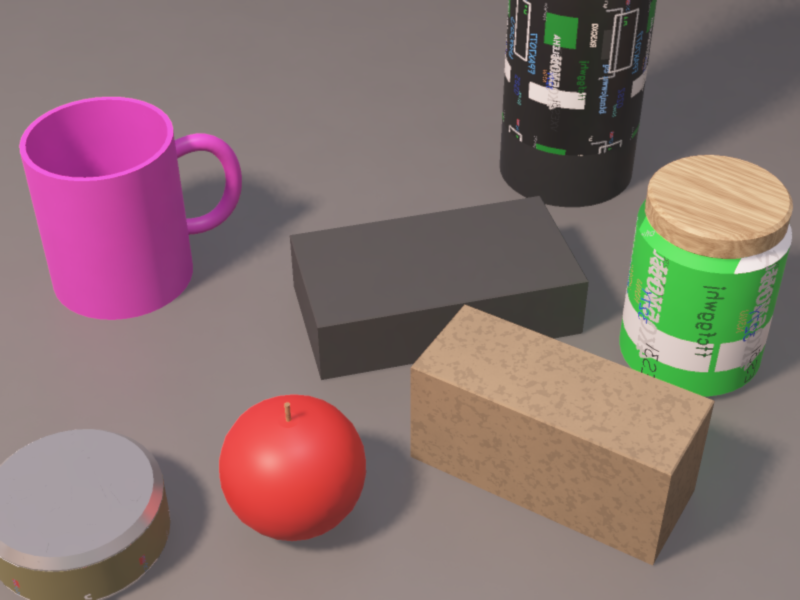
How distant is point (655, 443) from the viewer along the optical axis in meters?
0.561

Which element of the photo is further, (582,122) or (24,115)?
(24,115)

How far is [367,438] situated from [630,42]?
11.08 inches

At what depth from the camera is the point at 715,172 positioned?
640mm

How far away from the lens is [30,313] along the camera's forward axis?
72.8 centimetres

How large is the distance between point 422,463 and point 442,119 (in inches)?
12.66

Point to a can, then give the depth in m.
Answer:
[80, 516], 0.569 m

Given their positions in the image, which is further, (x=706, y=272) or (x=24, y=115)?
(x=24, y=115)

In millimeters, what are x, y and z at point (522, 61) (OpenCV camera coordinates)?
(74, -143, 754)

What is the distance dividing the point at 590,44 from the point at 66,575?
410 mm

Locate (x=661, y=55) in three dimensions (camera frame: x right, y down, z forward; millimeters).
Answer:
(197, -185, 947)

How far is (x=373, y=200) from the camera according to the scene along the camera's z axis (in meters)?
0.809

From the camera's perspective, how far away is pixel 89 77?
92.7 centimetres

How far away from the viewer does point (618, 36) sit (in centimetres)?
72.6

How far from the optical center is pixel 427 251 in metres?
0.705

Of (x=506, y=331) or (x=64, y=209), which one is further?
(x=64, y=209)

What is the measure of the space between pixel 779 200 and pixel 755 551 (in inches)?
6.76

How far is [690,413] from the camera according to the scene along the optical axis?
575 millimetres
